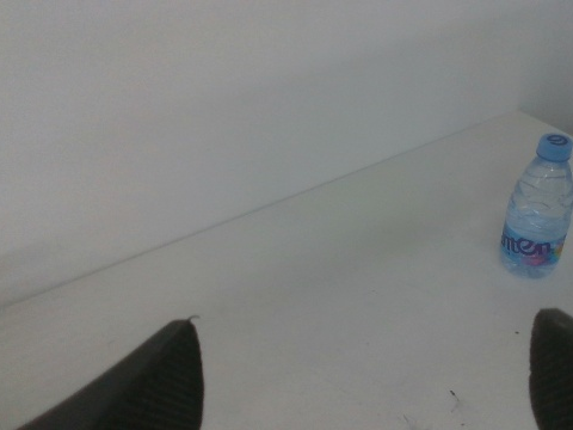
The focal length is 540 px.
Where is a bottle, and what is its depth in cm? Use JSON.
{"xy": [541, 204], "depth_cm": 53.7}
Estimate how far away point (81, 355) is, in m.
0.54
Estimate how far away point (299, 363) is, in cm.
52.3
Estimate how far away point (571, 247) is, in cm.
64.0
